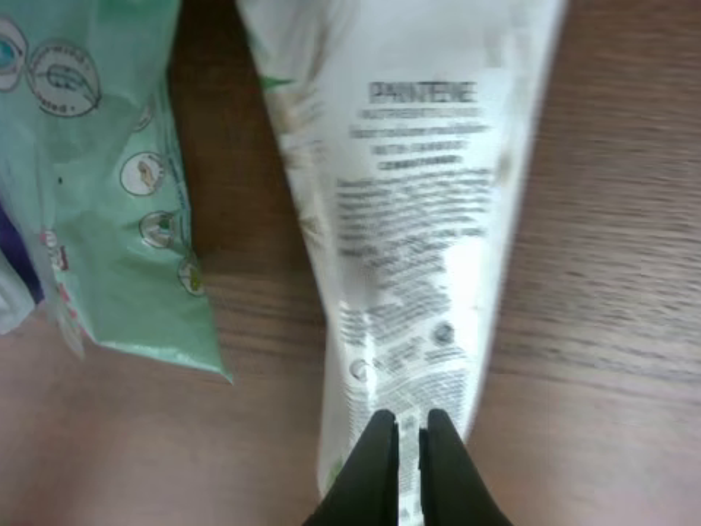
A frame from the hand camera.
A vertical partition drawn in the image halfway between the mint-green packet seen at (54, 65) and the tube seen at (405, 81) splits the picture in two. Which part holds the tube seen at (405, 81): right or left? right
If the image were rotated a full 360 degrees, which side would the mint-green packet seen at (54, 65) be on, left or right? left
